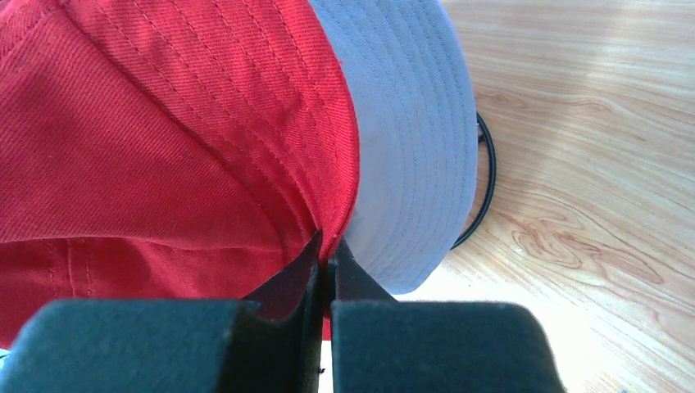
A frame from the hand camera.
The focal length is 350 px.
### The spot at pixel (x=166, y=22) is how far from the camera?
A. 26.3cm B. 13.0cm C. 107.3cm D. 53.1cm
B. 13.0cm

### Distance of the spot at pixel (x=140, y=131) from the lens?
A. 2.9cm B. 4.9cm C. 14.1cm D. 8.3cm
C. 14.1cm

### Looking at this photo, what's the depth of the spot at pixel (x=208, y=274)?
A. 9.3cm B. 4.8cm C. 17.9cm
C. 17.9cm

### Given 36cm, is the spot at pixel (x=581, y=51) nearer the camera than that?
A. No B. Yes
B. Yes

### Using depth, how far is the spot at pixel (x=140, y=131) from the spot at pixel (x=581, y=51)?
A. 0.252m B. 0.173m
A. 0.252m

